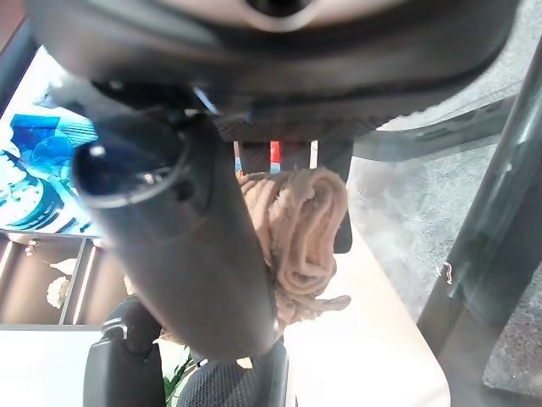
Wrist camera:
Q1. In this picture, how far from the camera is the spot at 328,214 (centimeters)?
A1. roughly 9 cm

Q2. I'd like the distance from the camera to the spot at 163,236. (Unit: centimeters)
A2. roughly 5 cm

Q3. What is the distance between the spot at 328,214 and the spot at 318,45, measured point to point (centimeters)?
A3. roughly 5 cm

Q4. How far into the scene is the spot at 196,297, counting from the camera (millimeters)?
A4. roughly 68 mm

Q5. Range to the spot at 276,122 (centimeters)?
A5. roughly 6 cm

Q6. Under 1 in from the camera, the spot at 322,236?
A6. nope

